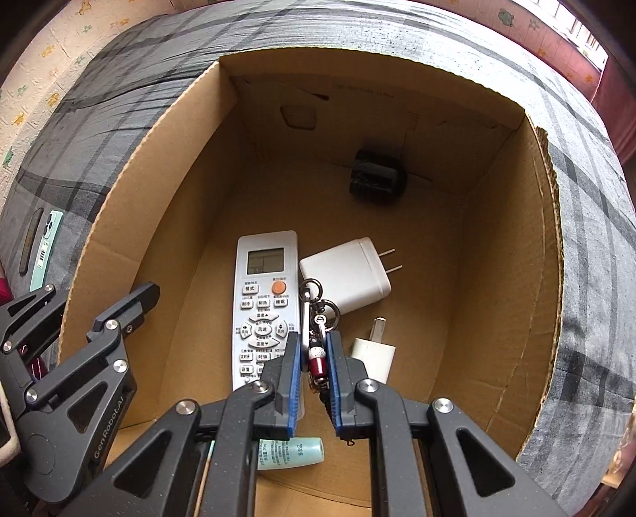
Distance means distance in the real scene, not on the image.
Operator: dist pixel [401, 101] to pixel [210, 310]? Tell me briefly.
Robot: Measured point to point, pixel [401, 101] and pixel [210, 310] are 20.9cm apart.
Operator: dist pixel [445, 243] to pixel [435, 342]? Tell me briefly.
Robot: Measured point to point, pixel [445, 243] and pixel [435, 342] are 7.9cm apart.
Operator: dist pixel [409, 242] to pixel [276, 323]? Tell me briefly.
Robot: Measured point to point, pixel [409, 242] and pixel [276, 323] are 11.8cm apart.
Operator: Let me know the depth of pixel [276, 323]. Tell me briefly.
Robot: From the lens, pixel [276, 323] is about 15.7cm away.
